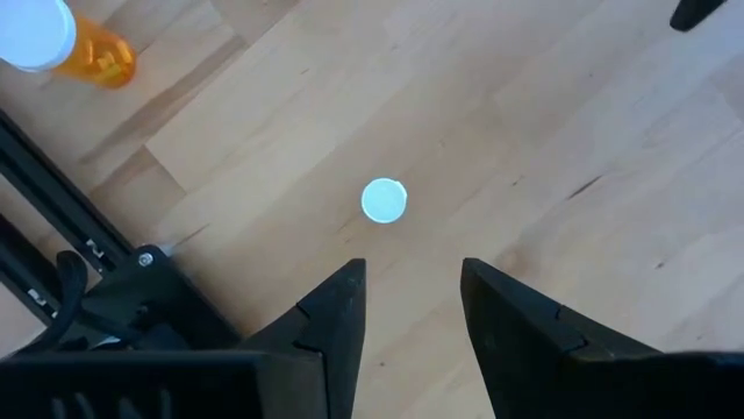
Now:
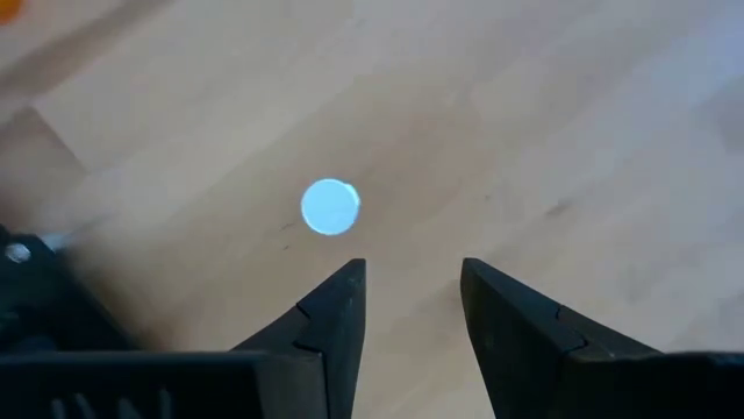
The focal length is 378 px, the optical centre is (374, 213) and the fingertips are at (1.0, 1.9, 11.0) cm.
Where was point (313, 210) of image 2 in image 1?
[371, 205]
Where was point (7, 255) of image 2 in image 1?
[138, 261]
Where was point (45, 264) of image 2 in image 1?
[164, 267]
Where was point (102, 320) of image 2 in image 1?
[209, 310]
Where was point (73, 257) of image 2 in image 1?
[182, 262]
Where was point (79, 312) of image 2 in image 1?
[192, 304]
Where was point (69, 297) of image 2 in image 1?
[184, 293]
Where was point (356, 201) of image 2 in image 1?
[404, 195]
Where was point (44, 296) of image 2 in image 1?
[165, 292]
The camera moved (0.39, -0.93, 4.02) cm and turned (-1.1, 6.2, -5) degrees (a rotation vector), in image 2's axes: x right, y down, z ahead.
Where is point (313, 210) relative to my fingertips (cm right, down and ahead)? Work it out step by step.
Same point in image 1: (371, 205)
Lens distortion: small
With the camera's turn undone = (371, 205) rotated by (1.1, -6.2, 5) degrees = (331, 196)
Disparity in x = 331 - 313 = 18 px
Pixels from centre = 331 - 374 = -43 px
Depth = (focal length * move right - pixels from centre * move ahead) / disparity = (378 * 0.39 - (-43) * 4.02) / 18 = (147.42 - (-172.86)) / 18 = 320.28 / 18 = 17.8 cm
Right of the camera = (x - centre x) * depth / focal length = (313 - 374) * 17.8 / 378 = -2.9 cm
Down from the camera = (y - centre y) * depth / focal length = (210 - 213) * 17.8 / 378 = -0.1 cm
Offset = (right, down, depth) - fingertips = (-2.9, -0.1, 17.8) - (1.0, 1.9, 11.0) = (-3.9, -2.0, 6.8) cm
Between the fingers? no
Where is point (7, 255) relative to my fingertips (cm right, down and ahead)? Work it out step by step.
Same point in image 1: (138, 261)
Lens distortion: small
With the camera's turn undone = (138, 261) rotated by (1.1, -6.2, 5) degrees = (74, 233)
Disparity in x = 74 - 7 = 67 px
Pixels from centre = 74 - 374 = -300 px
Depth = (focal length * move right - pixels from centre * move ahead) / disparity = (378 * 0.39 - (-300) * 4.02) / 67 = (147.42 - (-1206)) / 67 = 1353.42 / 67 = 20.2 cm
Right of the camera ~ -19.9 cm
Down from the camera ~ 2.3 cm
Offset = (right, down, depth) - fingertips = (-19.9, 2.3, 20.2) - (1.0, 1.9, 11.0) = (-20.9, 0.4, 9.2) cm
Between the fingers? no
